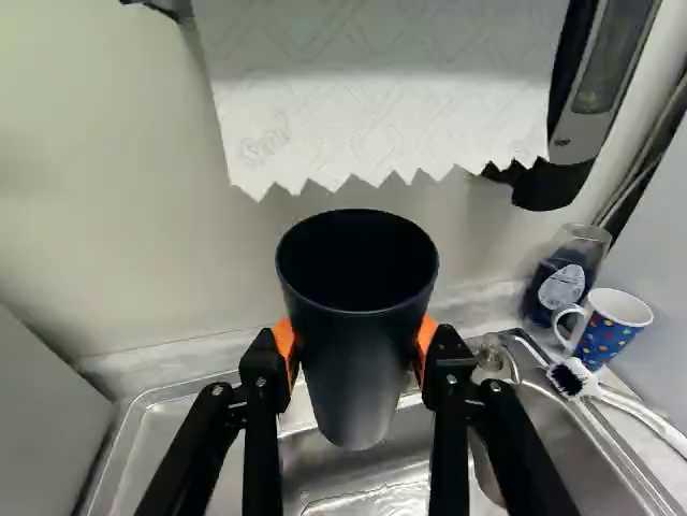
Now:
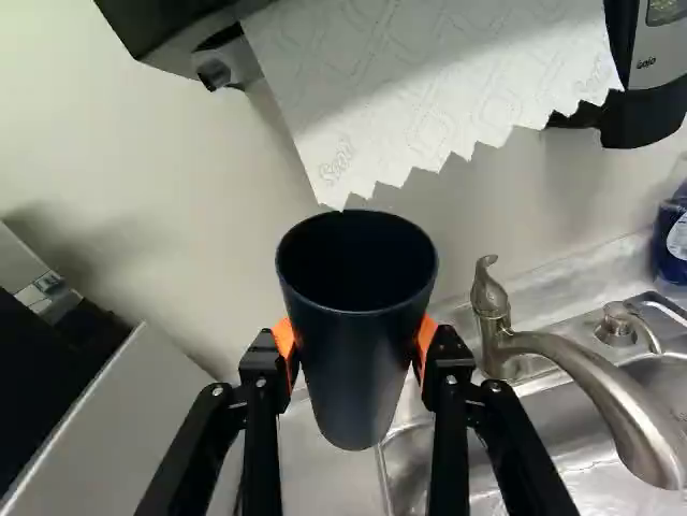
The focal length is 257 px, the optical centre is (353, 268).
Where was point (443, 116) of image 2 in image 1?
[392, 132]
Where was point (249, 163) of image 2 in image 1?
[163, 109]
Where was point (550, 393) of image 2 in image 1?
hidden
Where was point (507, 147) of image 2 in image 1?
[442, 182]
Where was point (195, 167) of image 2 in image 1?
[85, 91]
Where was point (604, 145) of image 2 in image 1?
[513, 202]
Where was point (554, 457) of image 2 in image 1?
[423, 461]
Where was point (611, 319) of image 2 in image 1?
[486, 347]
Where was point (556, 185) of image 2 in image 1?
[470, 225]
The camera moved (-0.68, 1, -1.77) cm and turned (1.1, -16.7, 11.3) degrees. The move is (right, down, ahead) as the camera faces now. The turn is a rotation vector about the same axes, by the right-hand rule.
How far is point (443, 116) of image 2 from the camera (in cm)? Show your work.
Match in image 1: (392, 132)
Lens distortion: small
Without the rotation = (392, 132) rotated by (-1.1, 16.7, -11.3) degrees = (443, 115)
Shift in y = 115 - 116 = -1 px, too small to triangulate
Depth: about 15.7 cm
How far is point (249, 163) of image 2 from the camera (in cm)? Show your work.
Match in image 1: (163, 109)
Lens distortion: small
Without the rotation = (163, 109) rotated by (-1.1, 16.7, -11.3) degrees = (240, 167)
Shift in x = 240 - 249 = -9 px, too small to triangulate
Depth: about 34.1 cm
